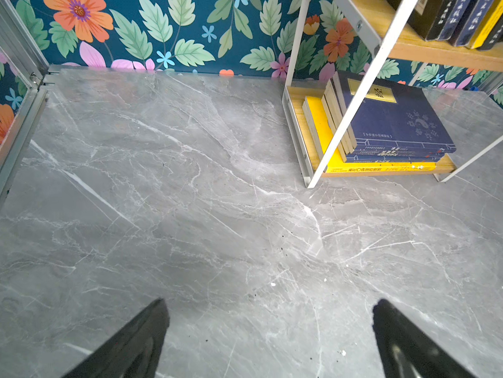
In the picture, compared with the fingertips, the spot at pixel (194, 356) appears lower.
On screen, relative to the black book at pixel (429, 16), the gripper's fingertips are lower.
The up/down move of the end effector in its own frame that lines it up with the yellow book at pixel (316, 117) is 0.031 metres up.
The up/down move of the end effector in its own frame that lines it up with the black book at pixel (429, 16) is 0.131 metres up.
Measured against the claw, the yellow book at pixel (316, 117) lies right.
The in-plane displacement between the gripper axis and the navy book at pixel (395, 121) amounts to 0.193 metres to the right and 0.029 metres up.
